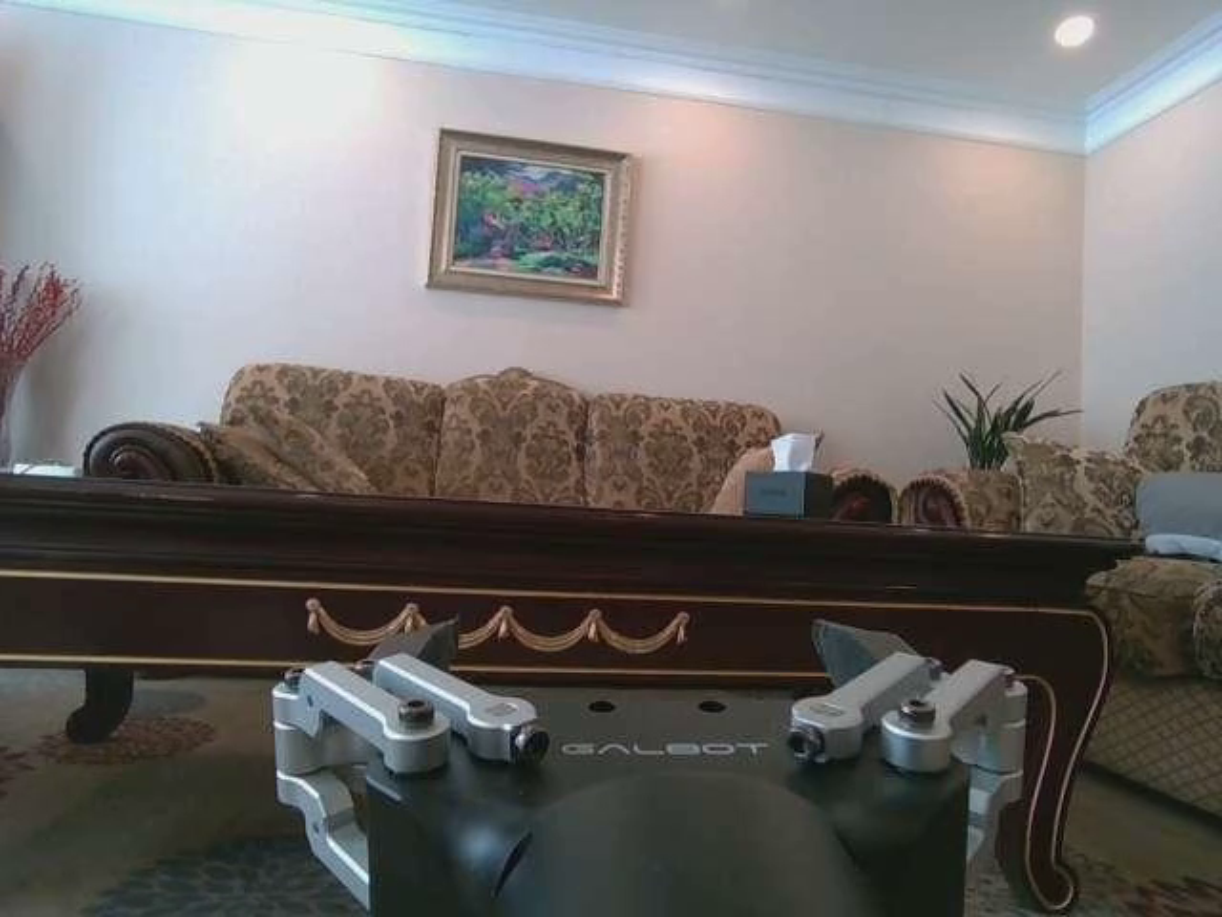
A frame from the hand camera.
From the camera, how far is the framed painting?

3.06 meters

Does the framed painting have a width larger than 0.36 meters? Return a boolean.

True

